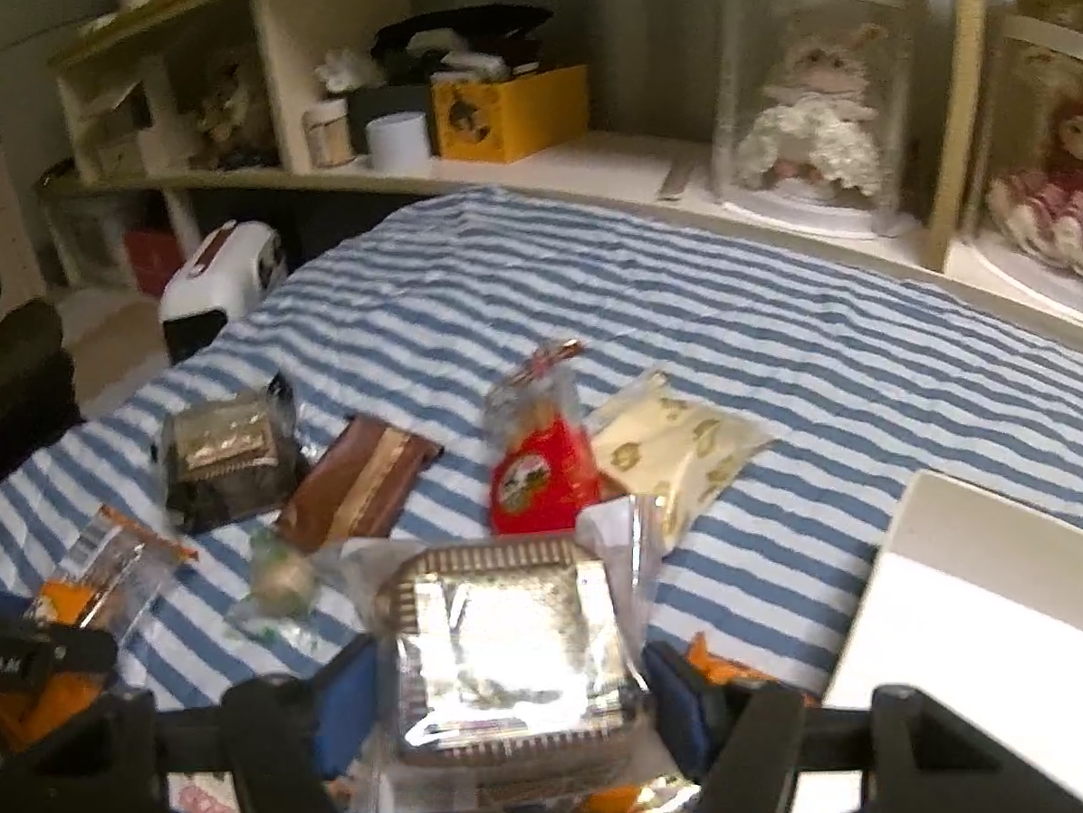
true width of the silver wrapper at <514, 667> (m): 0.046
